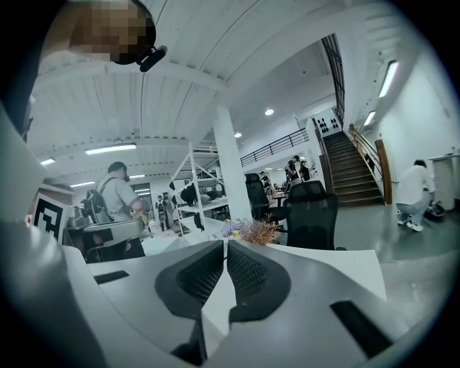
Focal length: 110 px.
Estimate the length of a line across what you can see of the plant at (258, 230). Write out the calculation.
True span: about 19.1 cm
Edges: (240, 234), (276, 228)
Span in the image = sqrt((276 - 240)^2 + (234 - 228)^2) = 36 px
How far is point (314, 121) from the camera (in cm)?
460.5
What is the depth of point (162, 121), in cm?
178.8
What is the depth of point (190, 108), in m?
1.693
